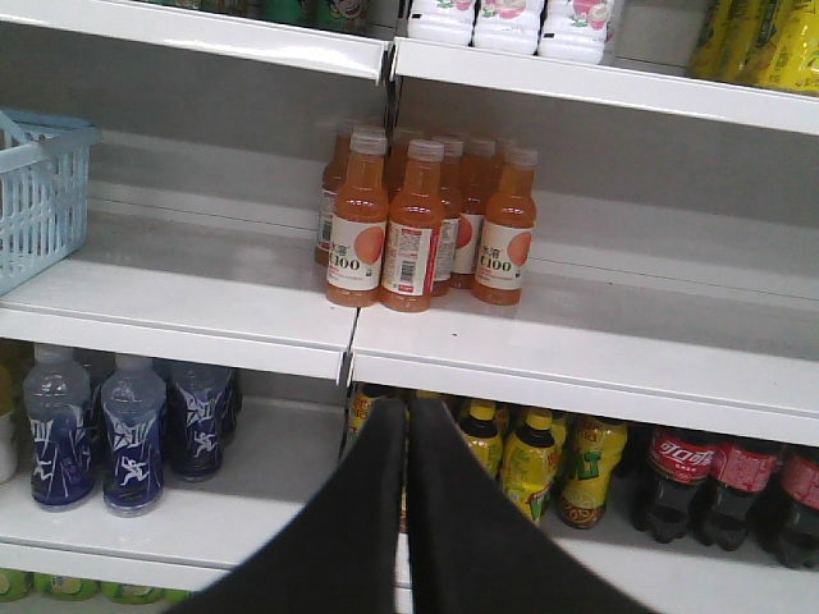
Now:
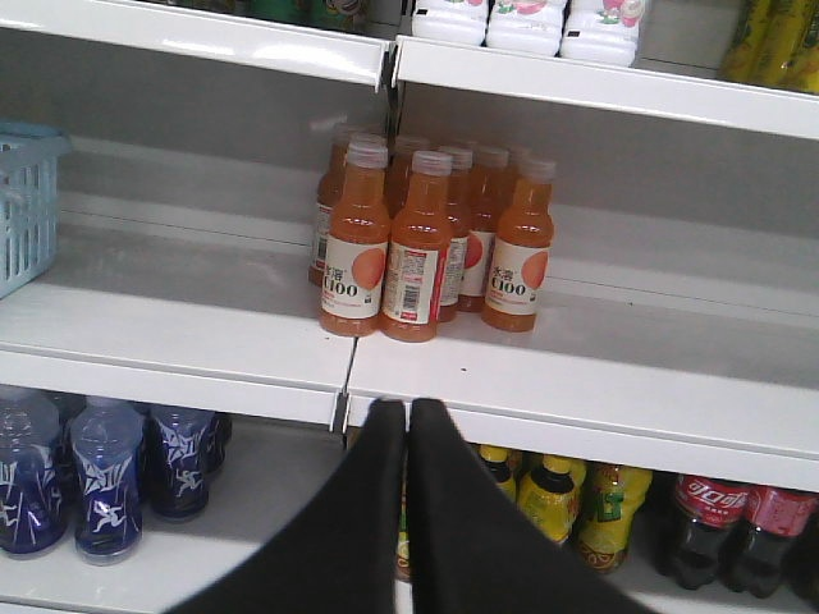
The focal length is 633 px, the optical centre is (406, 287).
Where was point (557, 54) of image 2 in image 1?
[535, 53]
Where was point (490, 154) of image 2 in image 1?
[479, 143]
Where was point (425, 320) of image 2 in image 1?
[420, 292]
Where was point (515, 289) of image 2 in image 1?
[501, 266]
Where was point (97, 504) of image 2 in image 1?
[125, 459]
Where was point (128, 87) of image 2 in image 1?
[148, 84]
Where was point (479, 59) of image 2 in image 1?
[467, 57]
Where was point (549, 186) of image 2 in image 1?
[532, 172]
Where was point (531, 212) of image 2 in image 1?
[516, 196]
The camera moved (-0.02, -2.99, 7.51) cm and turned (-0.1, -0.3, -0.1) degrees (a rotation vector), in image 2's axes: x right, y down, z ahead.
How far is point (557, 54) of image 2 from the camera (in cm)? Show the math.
Match in image 1: (535, 53)
Lens distortion: small
Corrected for the turn = (535, 53) rotated by (0.1, 0.3, 0.1) degrees = (539, 52)
Parallax in x = 539 - 557 = -18 px
Pixels from centre = 539 - 406 = 133 px
Depth = (focal length × move right - pixels from centre × move ahead) / parallax = (633 × (-0.02) - 133 × 7.51) / (-18) = (-12.66 - 998.83) / (-18) = -1011.49 / (-18) = 56.2 cm
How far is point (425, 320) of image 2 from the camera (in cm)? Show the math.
Match in image 1: (420, 292)
Lens distortion: small
Corrected for the turn = (420, 292) rotated by (0.1, 0.3, 0.1) degrees = (423, 291)
Parallax in y = 291 - 320 = -29 px
Pixels from centre = 291 - 287 = 4 px
Depth = (focal length × move down - pixels from centre × move ahead) / parallax = (633 × (-2.99) - 4 × 7.51) / (-29) = (-1892.67 - 30.04) / (-29) = -1922.71 / (-29) = 66.3 cm
